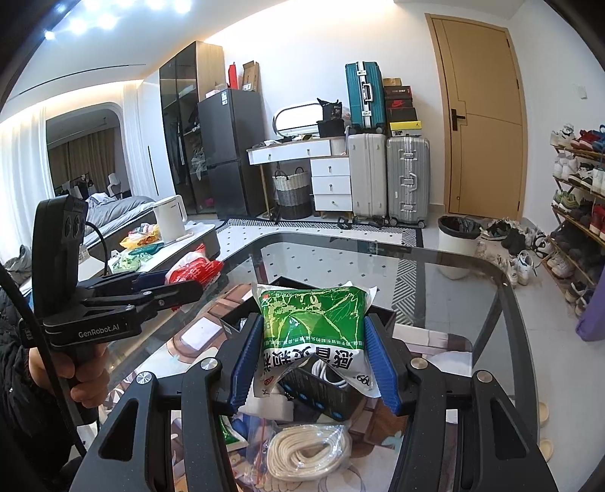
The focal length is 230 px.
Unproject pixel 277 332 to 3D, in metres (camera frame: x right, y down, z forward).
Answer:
(-0.018, 0.036, 0.113)

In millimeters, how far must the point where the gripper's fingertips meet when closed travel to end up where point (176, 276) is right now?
141

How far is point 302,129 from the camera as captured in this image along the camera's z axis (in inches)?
81.28

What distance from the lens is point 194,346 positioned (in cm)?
31.8

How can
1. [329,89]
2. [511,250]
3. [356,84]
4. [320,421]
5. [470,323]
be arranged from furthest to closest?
[329,89]
[356,84]
[511,250]
[470,323]
[320,421]

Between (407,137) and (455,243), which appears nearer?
(455,243)

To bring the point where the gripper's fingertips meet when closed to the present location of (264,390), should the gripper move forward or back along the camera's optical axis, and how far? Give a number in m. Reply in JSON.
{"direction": "back", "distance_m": 0.025}

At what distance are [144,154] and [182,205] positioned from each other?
268.8 centimetres

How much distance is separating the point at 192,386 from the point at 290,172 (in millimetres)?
2489

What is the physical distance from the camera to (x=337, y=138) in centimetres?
172.6

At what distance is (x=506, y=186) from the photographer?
1.635 metres

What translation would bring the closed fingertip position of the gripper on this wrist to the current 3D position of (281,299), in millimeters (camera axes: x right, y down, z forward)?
(-20, -16, 0)

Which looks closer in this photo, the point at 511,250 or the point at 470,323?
the point at 470,323

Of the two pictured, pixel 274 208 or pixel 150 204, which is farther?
pixel 274 208

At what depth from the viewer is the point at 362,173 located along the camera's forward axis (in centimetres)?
175.9

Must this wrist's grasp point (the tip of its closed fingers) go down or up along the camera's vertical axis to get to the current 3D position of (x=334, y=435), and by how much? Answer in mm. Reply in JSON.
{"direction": "down", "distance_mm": 125}

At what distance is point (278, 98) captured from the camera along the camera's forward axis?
6.707 ft

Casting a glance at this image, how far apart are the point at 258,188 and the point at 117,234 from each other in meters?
1.510

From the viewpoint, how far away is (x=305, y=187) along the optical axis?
2149 millimetres

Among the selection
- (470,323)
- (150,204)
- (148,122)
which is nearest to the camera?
(470,323)

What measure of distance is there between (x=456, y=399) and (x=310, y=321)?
7.9cm

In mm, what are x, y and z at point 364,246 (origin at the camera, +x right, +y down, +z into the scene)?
(133, -41, 598)

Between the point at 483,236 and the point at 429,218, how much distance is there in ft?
1.954

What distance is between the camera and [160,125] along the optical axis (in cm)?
224.0

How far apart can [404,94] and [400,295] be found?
6.082ft

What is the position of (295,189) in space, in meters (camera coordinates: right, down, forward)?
(-0.169, -0.683, 2.098)

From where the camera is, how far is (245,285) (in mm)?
468
